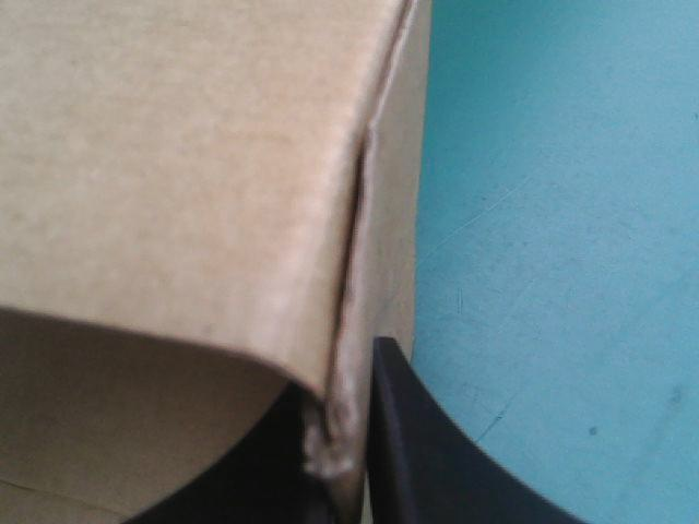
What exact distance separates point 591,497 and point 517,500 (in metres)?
0.17

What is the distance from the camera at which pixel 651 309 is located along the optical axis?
23.1 cm

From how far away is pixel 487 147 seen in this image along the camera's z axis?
0.27 m

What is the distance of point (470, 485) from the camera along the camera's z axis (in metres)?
0.07

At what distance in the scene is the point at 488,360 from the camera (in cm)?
23.2

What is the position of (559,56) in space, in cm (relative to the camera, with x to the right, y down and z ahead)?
(11.3, -9.7, 29.1)

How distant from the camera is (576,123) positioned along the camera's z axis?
273 millimetres

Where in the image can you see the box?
(165, 143)

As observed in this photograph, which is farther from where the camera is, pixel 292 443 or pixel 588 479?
pixel 588 479

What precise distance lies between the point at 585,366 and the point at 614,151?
107mm

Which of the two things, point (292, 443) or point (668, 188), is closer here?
point (292, 443)

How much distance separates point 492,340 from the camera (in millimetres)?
235

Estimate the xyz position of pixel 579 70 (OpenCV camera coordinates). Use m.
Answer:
(0.121, -0.087, 0.285)

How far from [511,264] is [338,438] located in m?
0.18

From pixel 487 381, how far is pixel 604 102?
0.507 feet

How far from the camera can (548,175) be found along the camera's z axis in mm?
263

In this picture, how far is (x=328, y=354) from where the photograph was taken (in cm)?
9.3
